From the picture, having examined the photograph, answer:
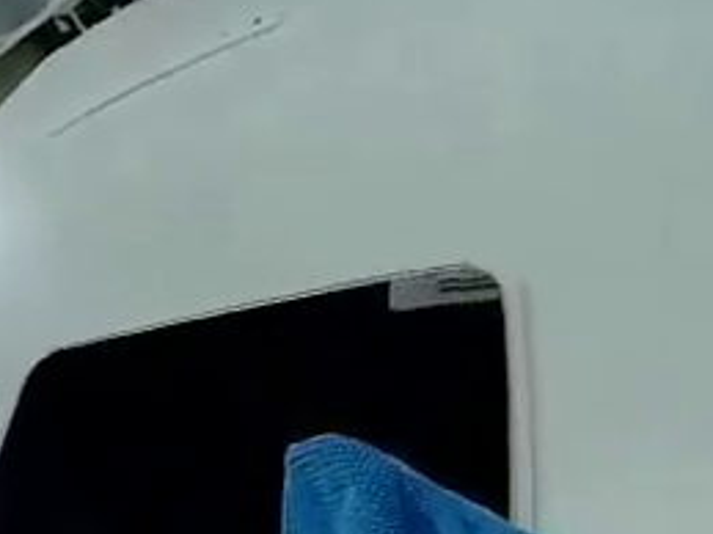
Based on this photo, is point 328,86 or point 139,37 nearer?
point 328,86

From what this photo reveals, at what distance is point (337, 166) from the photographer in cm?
27.5

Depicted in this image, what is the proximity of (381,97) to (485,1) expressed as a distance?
131mm

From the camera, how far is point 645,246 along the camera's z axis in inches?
6.96

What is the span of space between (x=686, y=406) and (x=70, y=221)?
0.382m

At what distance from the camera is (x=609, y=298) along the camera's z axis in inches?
6.61

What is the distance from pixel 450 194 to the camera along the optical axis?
0.229 metres

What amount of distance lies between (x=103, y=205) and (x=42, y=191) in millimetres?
138

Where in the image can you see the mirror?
[246, 483]

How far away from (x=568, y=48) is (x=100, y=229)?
11.58 inches

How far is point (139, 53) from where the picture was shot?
651 millimetres

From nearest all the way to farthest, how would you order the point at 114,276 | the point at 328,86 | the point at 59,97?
1. the point at 114,276
2. the point at 328,86
3. the point at 59,97

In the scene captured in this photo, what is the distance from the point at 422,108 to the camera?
28.7cm

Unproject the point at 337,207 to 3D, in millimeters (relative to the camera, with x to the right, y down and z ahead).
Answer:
(-8, -26, 252)

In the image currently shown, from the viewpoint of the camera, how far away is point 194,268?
26.2 cm

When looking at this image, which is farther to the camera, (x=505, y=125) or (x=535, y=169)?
(x=505, y=125)

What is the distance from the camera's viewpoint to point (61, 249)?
348mm

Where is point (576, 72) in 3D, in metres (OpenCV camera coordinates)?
(0.108, -0.101, 0.265)
